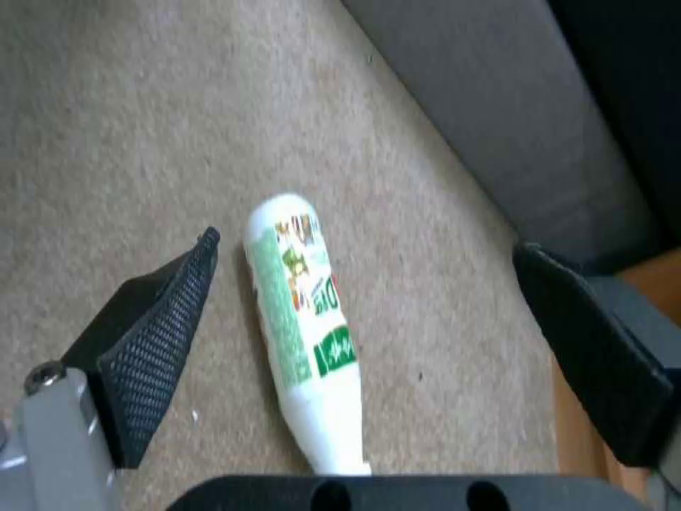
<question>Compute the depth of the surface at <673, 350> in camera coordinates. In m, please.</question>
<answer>0.072 metres</answer>
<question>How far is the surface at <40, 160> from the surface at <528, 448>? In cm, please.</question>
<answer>48.9 centimetres</answer>
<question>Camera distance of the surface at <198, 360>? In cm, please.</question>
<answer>19.6 centimetres</answer>
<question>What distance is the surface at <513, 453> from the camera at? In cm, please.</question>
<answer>37.5 centimetres</answer>
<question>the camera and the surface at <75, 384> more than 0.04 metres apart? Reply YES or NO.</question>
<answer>YES</answer>
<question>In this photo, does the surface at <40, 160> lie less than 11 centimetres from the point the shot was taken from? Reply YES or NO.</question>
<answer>NO</answer>
